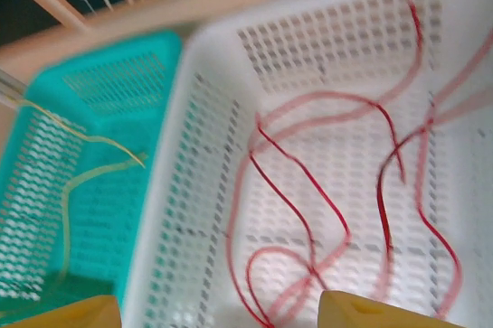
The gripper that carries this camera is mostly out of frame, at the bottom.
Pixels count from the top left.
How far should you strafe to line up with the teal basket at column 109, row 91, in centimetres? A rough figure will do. 14 centimetres left
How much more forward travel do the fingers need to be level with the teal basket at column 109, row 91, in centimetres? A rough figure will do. approximately 41 centimetres
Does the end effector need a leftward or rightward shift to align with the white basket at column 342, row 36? right
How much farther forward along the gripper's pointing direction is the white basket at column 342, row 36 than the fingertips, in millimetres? approximately 268 millimetres
